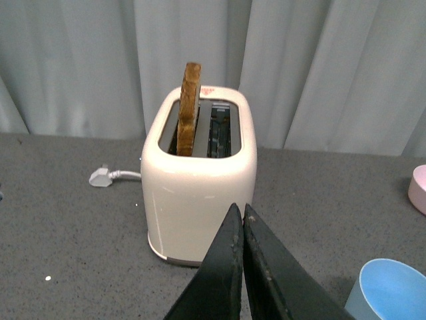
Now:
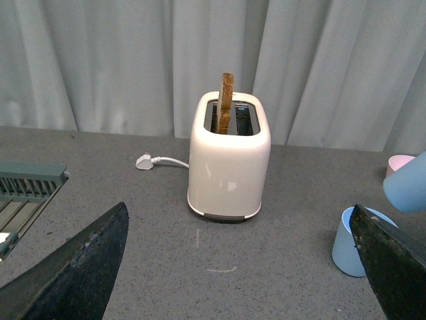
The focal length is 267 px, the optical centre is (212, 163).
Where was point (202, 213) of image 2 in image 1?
[165, 257]
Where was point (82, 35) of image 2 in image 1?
[15, 10]
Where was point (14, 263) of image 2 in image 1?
out of view
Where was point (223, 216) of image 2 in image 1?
[193, 261]
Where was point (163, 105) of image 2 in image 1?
[130, 102]
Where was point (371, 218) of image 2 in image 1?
on the gripper
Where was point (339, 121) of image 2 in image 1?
[349, 120]
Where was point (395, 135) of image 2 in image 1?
[417, 136]
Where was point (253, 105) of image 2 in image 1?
[237, 105]
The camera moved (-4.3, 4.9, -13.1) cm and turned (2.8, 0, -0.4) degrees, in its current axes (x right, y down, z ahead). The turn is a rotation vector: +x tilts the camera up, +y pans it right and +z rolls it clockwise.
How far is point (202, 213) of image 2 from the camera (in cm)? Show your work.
In image 1: (165, 257)
Lens distortion: small
Without the rotation = (165, 257) rotated by (-2.8, 0, 0.4) degrees = (163, 272)
Parallax in y = 272 - 213 = 59 px
Pixels from centre = 272 - 163 = 109 px
Depth = (focal length * move down - pixels from centre * move ahead) / parallax = (267 * 4.9 - 109 * (-13.1)) / 59 = (1308.3 - (-1427.9)) / 59 = 2736.2 / 59 = 46.4 cm
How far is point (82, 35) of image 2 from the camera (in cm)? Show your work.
In image 1: (15, 10)
Lens distortion: small
Without the rotation = (15, 10) rotated by (-2.8, 0, 0.4) degrees = (21, 26)
Parallax in x = 21 - 82 = -61 px
Pixels from centre = 21 - 212 = -191 px
Depth = (focal length * move right - pixels from centre * move ahead) / parallax = (267 * (-4.3) - (-191) * (-13.1)) / (-61) = (-1148.1 - 2502.1) / (-61) = -3650.2 / (-61) = 59.8 cm
